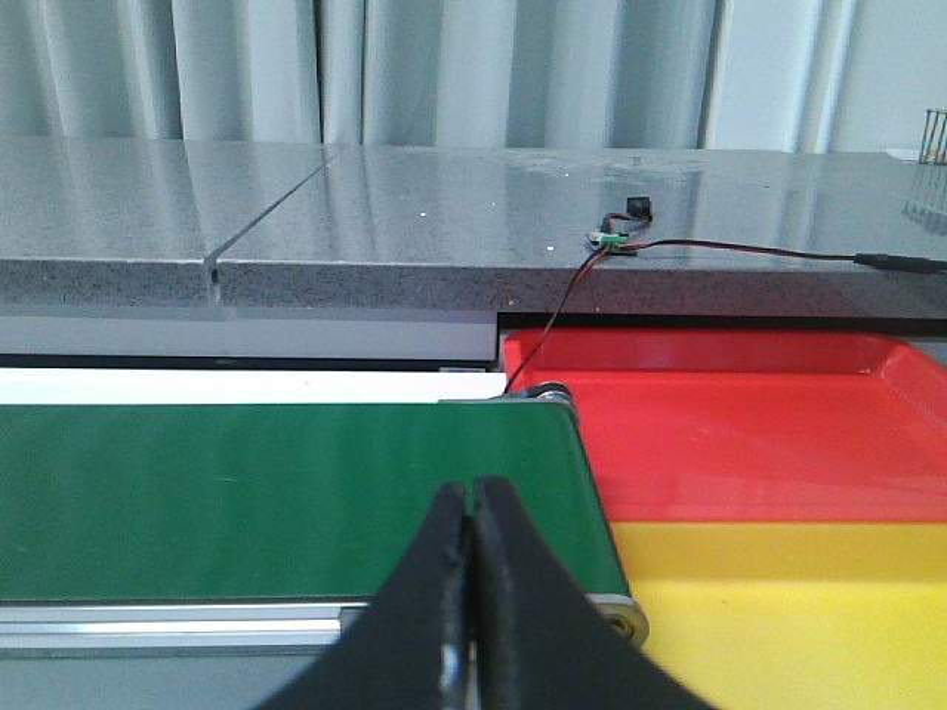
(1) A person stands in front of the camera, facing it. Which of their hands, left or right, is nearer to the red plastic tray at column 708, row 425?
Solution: Left.
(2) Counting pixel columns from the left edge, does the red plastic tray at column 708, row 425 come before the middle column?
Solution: No.
